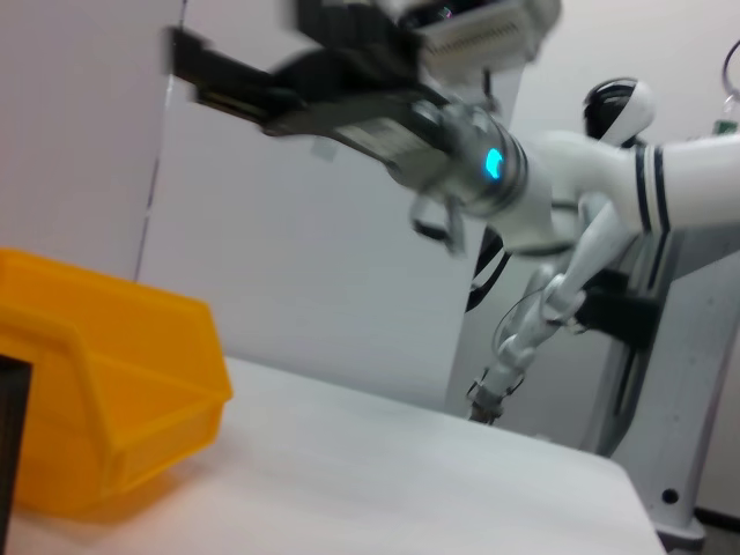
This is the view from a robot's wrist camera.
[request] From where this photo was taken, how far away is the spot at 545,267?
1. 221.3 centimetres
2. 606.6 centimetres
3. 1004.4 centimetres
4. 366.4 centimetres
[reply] 1.
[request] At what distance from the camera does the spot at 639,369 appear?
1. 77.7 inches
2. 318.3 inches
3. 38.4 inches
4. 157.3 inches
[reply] 1.
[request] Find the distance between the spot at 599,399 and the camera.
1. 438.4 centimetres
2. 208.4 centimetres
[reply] 2.
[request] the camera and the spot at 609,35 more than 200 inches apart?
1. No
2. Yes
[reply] 1.
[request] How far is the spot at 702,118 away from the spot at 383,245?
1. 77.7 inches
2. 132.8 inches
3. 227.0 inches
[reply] 1.
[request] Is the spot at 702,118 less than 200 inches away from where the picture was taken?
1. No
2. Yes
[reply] 2.
